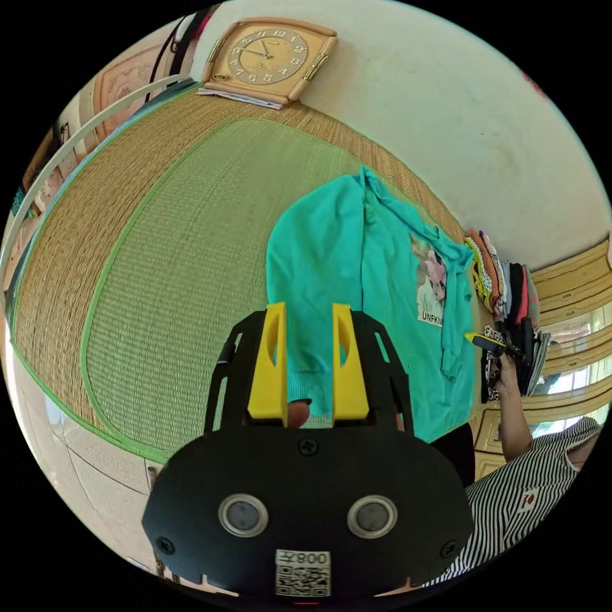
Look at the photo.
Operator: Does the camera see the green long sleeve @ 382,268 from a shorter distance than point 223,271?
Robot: No
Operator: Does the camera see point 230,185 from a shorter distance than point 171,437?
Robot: No
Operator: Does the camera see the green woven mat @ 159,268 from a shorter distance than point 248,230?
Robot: Yes
